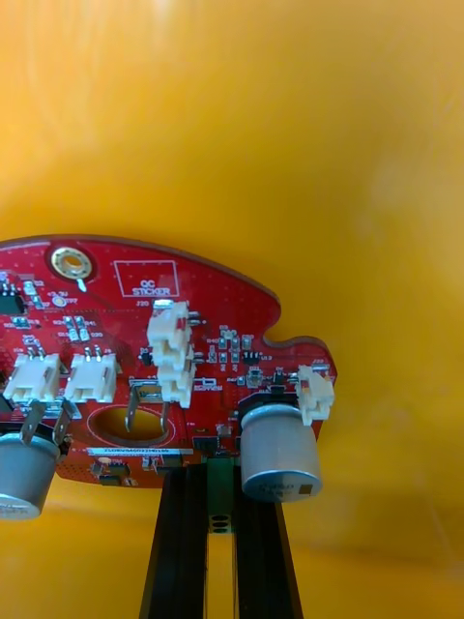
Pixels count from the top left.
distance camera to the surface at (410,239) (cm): 7.2
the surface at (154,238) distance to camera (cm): 7.3
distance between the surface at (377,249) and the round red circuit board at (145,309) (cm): 4.6
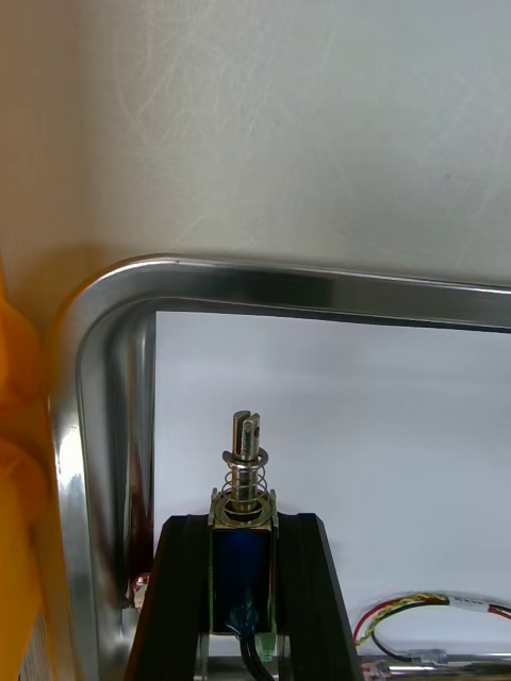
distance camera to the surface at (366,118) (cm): 12.8
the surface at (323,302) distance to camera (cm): 11.8
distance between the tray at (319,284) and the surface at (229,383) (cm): 6.2
